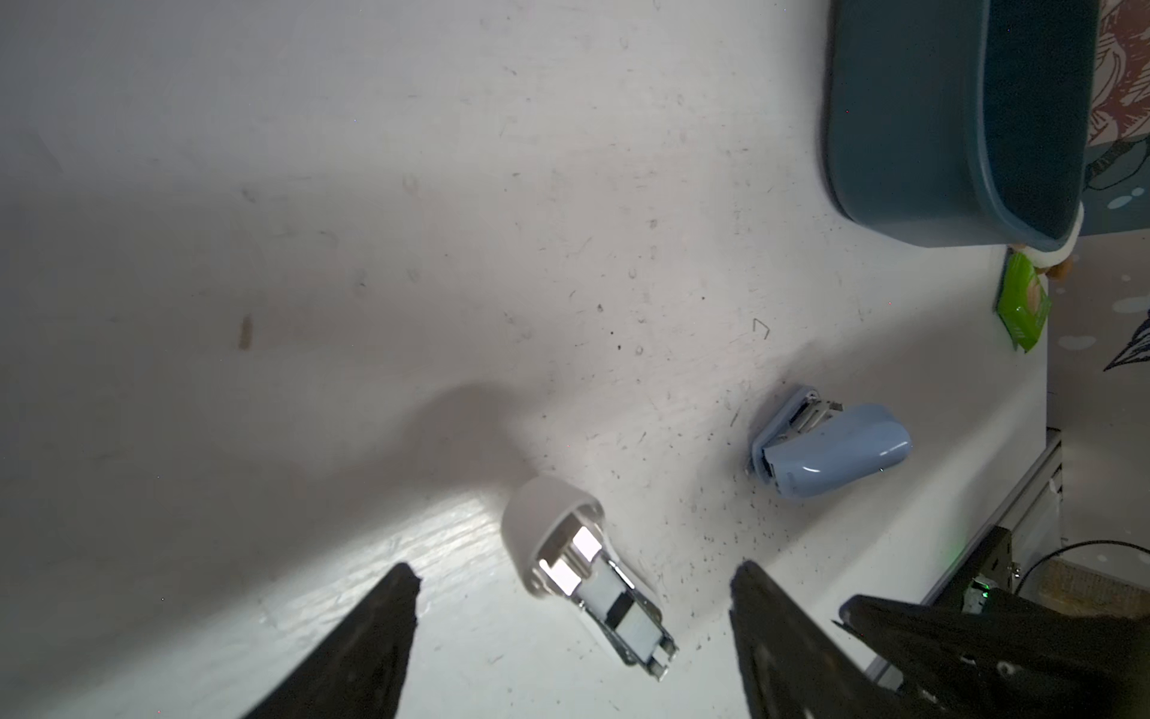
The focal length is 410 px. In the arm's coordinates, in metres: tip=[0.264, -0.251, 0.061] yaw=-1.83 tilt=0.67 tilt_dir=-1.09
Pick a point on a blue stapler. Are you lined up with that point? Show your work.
Blue stapler: pixel (820, 445)
Where the gripper would land if lowered vertically: (553, 568)
Error right in the picture ≈ 0.138 m
Error up in the picture ≈ 0.009 m
Picture right, in the arm's axes = (cos(yaw), sin(yaw)) = (cos(-1.83), sin(-1.83)) = (-0.256, -0.967)
Picture up, in the arm's axes = (-sin(yaw), cos(yaw)) = (0.967, -0.256)
Move = error right × picture right + error up × picture up = 0.138 × (-0.256, -0.967) + 0.009 × (0.967, -0.256) = (-0.027, -0.136) m
Goal = tip + move = (0.264, -0.251) + (-0.027, -0.136) = (0.237, -0.387) m
Distance to move = √((-0.027)² + (-0.136)²) = 0.139 m
Lined up (within 0.02 m)? 0.139 ≥ 0.02, so no
